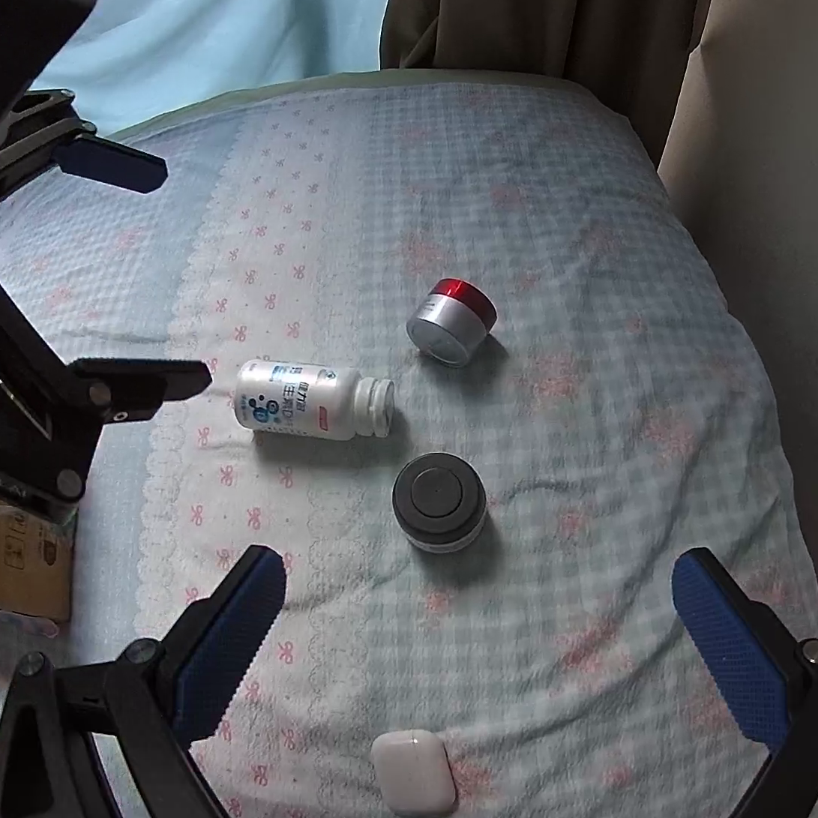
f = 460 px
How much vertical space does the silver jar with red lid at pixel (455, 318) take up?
approx. 1.8 inches
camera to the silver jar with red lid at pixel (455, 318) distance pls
approx. 11.9 inches
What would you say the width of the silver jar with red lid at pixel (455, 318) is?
approx. 1.9 inches
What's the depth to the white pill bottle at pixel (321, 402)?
approx. 10.9 inches
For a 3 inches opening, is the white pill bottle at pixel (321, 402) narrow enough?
yes
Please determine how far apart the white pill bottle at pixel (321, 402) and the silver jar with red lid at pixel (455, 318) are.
approx. 4.1 inches
